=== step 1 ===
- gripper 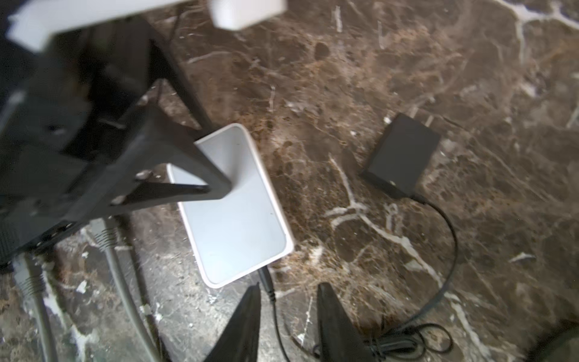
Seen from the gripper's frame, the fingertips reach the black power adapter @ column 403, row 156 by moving 0.083 m right, 0.036 m up and 0.074 m forward.
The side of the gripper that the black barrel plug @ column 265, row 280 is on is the left.
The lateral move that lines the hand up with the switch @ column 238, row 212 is 0.036 m left.
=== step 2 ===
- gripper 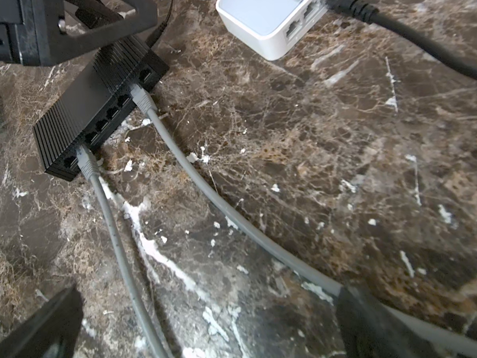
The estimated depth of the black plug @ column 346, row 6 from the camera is 0.165 m.
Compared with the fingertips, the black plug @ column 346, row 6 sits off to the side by 0.086 m right.
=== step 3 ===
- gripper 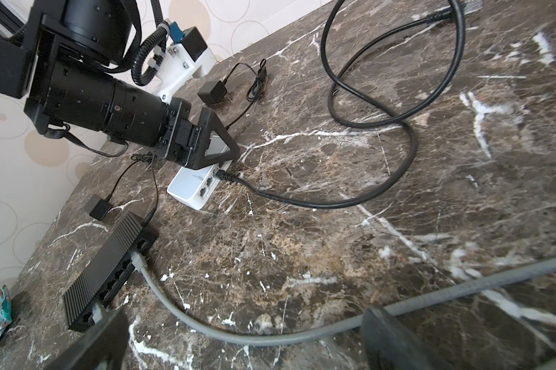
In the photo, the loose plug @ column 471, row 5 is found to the right of the gripper.
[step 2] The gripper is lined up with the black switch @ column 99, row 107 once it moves 0.096 m left and 0.013 m up.
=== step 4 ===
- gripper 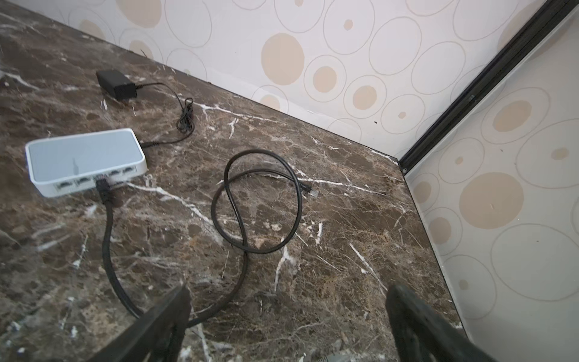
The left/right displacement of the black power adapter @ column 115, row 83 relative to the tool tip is 0.291 m left.
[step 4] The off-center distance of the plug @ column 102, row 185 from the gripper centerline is 0.222 m left.
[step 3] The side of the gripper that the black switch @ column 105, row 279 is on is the left.
